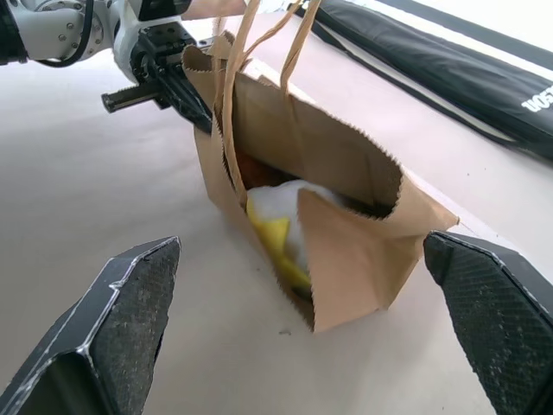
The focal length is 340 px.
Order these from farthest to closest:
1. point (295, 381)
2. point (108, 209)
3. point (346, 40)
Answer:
point (346, 40) → point (108, 209) → point (295, 381)

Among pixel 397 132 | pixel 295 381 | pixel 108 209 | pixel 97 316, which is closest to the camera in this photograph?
pixel 97 316

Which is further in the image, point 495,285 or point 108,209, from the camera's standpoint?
point 108,209

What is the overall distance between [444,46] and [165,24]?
1.569ft

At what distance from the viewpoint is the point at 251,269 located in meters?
0.250

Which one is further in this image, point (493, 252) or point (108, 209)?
point (108, 209)

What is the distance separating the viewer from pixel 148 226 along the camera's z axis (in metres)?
0.268

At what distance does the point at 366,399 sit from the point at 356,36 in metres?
0.601

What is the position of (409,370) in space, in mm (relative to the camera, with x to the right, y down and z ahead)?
(86, 102, 211)

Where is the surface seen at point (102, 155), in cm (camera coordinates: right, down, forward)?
(-16.3, -5.0, 32.5)

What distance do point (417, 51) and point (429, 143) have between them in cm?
22.7

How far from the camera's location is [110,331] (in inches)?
2.45

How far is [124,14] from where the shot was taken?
0.885 feet

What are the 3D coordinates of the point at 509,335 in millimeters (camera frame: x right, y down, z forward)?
(47, 26, 68)

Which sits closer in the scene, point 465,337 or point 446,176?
point 465,337

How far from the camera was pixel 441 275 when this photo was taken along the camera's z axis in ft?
0.311

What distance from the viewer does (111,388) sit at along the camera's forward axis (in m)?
0.062

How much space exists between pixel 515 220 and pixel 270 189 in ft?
0.866

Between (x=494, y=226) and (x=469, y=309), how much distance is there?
0.293 meters

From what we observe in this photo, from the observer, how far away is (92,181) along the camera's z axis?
0.979 ft

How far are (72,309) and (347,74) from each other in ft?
1.761

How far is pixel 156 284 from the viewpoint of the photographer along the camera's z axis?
84 millimetres

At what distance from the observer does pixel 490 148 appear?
1.381ft
